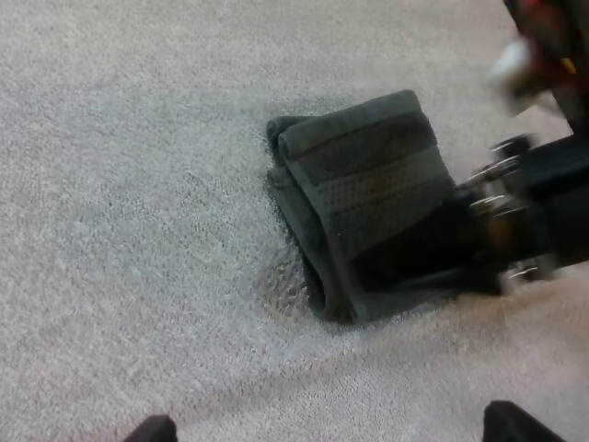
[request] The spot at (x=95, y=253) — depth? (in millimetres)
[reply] It's 288 mm away.
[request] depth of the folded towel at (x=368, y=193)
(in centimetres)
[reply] Looks like 36 cm.
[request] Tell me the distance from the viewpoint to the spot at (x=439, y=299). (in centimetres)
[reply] It's roughly 40 cm from the lens.
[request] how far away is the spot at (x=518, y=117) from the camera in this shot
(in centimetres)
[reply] About 55 cm from the camera.
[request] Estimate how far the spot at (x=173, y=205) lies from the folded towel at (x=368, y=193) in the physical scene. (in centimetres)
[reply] About 12 cm, straight-line.
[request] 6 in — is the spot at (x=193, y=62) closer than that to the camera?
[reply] No.
